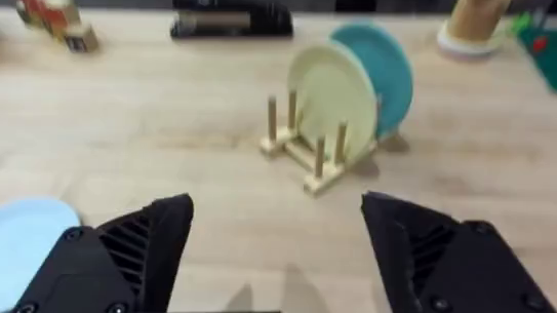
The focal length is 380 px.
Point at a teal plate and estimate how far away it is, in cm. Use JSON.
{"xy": [385, 74], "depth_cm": 34.6}
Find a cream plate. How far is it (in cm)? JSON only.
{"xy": [332, 98], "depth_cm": 34.3}
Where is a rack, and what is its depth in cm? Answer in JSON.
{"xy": [295, 139], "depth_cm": 40.1}
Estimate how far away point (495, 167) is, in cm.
37.7
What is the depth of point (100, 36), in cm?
58.0
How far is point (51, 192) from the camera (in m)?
0.375
